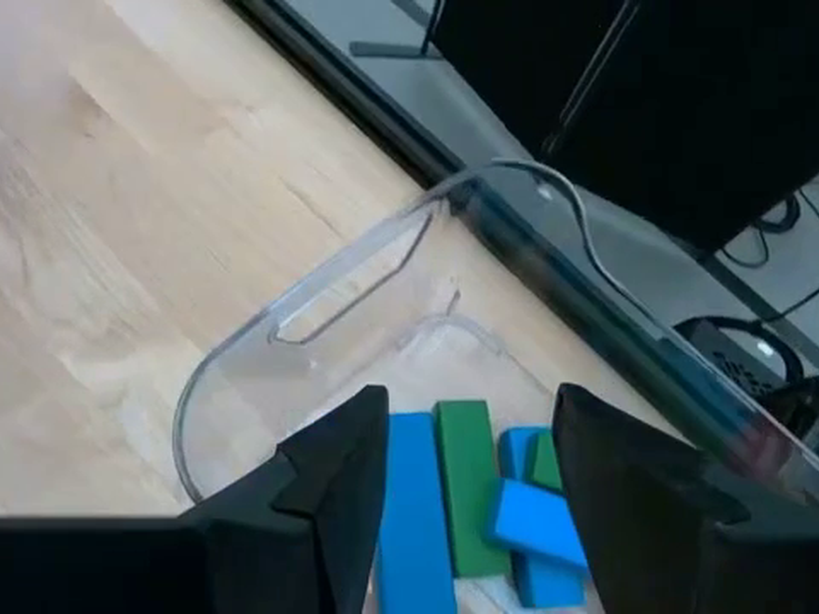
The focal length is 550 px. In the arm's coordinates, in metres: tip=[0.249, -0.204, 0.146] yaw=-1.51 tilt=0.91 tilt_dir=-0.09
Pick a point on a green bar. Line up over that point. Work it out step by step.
Green bar: pixel (463, 423)
Going straight down, the gripper lands at: (385, 528)
Error right in the image ≈ 0.032 m
Error up in the image ≈ 0.043 m
Image right, in the arm's axes = (cos(yaw), sin(yaw)) = (cos(-1.51), sin(-1.51)) = (0.061, -0.998)
Image up, in the arm's axes = (-sin(yaw), cos(yaw)) = (0.998, 0.061)
Move = error right × image right + error up × image up = 0.032 × (0.061, -0.998) + 0.043 × (0.998, 0.061) = (0.045, -0.029) m
New position = tip + move = (0.249, -0.204) + (0.045, -0.029) = (0.294, -0.233) m
Distance to move = √(0.045² + (-0.029)²) = 0.054 m
Lined up already (within 0.02 m)? 0.054 ≥ 0.02, so no
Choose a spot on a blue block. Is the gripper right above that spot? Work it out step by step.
Blue block: pixel (413, 572)
Going straight down, the gripper lands at: (385, 528)
Error right in the image ≈ 0.010 m
Error up in the image ≈ -0.019 m
Image right, in the arm's axes = (cos(yaw), sin(yaw)) = (cos(-1.51), sin(-1.51)) = (0.061, -0.998)
Image up, in the arm's axes = (-sin(yaw), cos(yaw)) = (0.998, 0.061)
Move = error right × image right + error up × image up = 0.010 × (0.061, -0.998) + (-0.019) × (0.998, 0.061) = (-0.018, -0.011) m
New position = tip + move = (0.249, -0.204) + (-0.018, -0.011) = (0.231, -0.215) m
Distance to move = √((-0.018)² + (-0.011)²) = 0.021 m
Lined up (within 0.02 m)? 0.021 ≥ 0.02, so no
